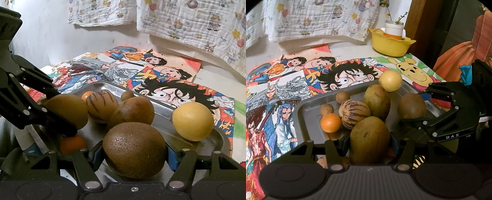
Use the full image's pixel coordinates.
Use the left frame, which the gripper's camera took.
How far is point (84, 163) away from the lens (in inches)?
3.00

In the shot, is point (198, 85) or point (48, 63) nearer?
point (198, 85)

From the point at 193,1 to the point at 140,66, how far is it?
28.3cm

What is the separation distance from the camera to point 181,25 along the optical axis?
397 mm

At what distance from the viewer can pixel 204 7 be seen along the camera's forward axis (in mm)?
321

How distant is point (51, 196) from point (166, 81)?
1.162 feet

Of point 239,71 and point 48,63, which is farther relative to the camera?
point 48,63

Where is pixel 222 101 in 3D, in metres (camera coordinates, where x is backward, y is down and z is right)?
(-0.277, 0.001, 0.231)

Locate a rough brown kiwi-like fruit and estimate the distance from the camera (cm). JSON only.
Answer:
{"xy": [134, 149], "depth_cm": 10.8}

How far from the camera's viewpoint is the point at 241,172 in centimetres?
4.7

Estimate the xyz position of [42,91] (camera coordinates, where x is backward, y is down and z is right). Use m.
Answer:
(-0.197, -0.015, -0.124)

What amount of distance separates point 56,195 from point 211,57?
504 millimetres

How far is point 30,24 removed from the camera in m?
1.193

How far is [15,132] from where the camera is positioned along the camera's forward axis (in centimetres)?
20.4

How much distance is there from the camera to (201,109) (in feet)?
0.563

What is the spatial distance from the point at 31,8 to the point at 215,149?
5.687 feet

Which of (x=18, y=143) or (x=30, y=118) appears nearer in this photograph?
(x=30, y=118)

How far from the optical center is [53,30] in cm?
93.1
